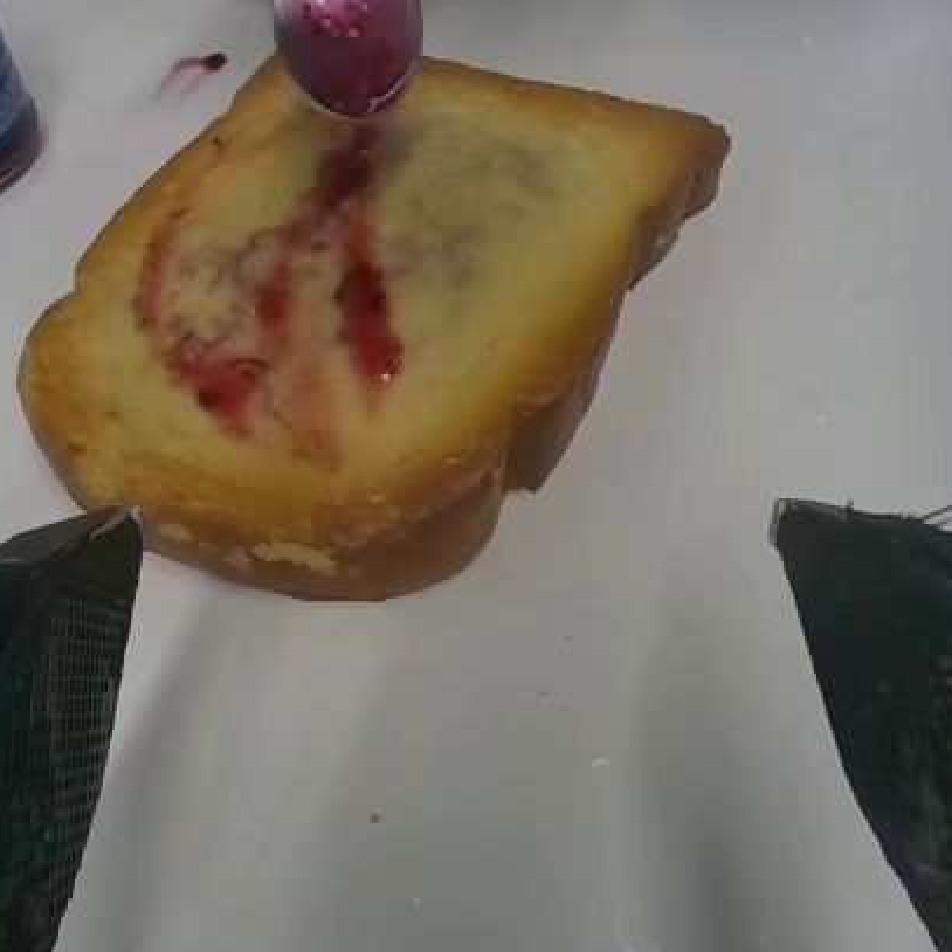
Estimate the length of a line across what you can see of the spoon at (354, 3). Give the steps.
Actual span: about 2.7 cm
Opposite edges: (274, 3), (419, 3)
Span in pixels = 419 - 274 = 145 px
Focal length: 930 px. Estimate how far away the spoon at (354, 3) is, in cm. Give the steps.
Distance from the camera = focal length * actual span / span in pixels = 930 * 2.7 / 145 = 17.3 cm
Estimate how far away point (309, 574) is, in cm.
14.9
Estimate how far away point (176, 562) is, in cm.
16.5
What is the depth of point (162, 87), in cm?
26.2
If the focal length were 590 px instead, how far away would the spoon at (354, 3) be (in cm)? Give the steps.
Distance from the camera = focal length * actual span / span in pixels = 590 * 2.7 / 145 = 11.0 cm
